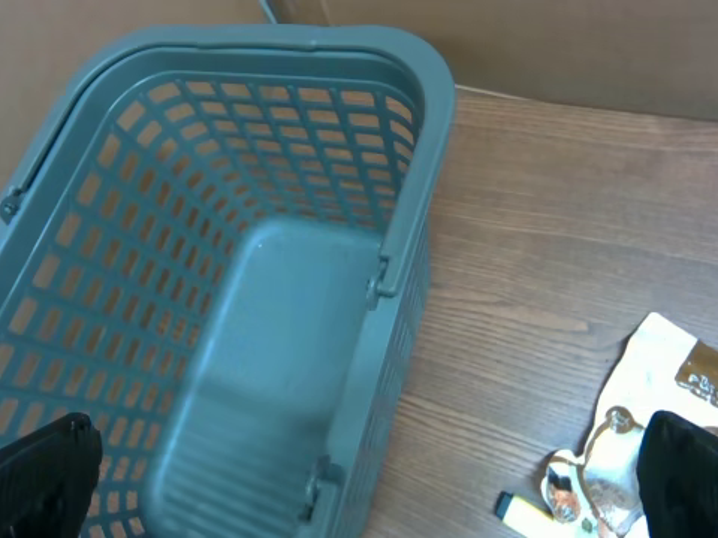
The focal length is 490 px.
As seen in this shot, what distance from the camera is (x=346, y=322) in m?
0.51

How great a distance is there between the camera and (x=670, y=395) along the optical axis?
40.9 centimetres

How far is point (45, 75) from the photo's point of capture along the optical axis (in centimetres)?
43.6

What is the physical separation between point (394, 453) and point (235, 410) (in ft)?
0.56

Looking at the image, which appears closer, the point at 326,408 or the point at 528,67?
the point at 326,408

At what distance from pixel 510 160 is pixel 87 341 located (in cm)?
47.3

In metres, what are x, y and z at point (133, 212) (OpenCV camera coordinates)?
(-0.193, -0.048, 0.414)

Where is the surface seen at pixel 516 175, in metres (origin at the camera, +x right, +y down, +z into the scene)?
(0.180, -0.107, 0.556)

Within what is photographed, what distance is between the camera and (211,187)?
0.49m

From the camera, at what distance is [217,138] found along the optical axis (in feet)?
1.44

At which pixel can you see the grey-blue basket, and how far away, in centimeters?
(421,178), 25.4 centimeters

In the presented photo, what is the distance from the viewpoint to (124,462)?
8.4cm

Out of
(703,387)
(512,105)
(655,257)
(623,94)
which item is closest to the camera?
(703,387)

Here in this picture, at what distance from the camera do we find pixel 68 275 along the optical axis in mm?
363

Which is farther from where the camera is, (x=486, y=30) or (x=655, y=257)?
(x=486, y=30)

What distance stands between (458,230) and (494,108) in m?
0.17

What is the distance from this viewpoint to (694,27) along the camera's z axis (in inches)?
17.61

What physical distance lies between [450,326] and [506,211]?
14.5cm
